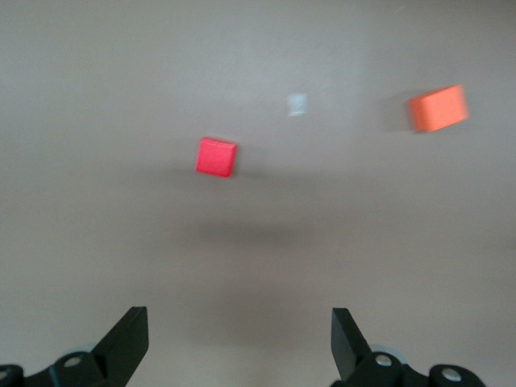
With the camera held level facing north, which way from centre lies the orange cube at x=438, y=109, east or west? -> east
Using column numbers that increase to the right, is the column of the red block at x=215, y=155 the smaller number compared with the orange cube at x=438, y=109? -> yes
